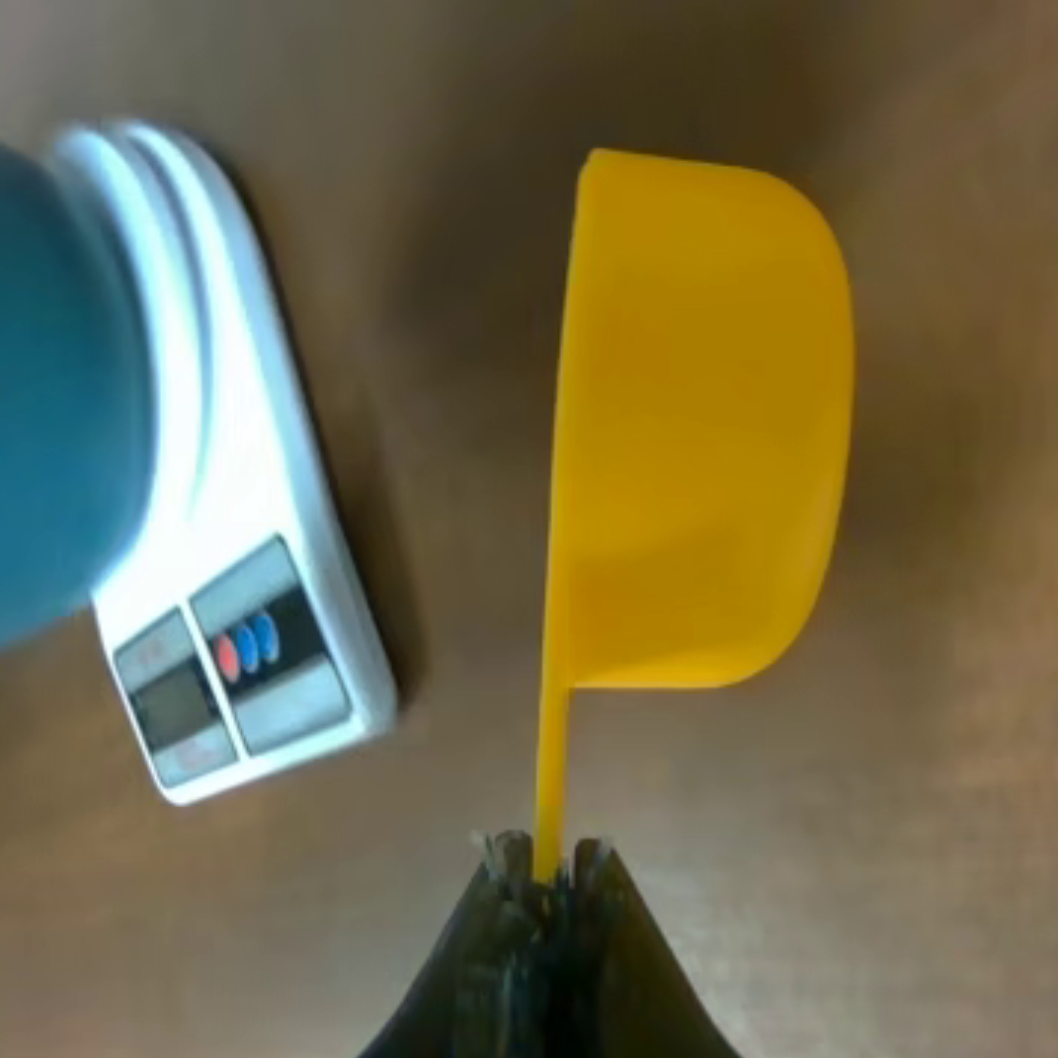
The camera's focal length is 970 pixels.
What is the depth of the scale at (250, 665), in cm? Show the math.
Real size ≈ 20.7 cm
Edges: (86, 129), (279, 767)
Size in the image = √((279 − 86)² + (767 − 129)²) = 667 px
Distance = focal length × real size ÷ size in the image = 970 × 20.7 ÷ 667 = 30.1 cm
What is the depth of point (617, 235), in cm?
10.3
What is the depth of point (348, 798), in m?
0.300
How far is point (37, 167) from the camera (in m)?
0.272
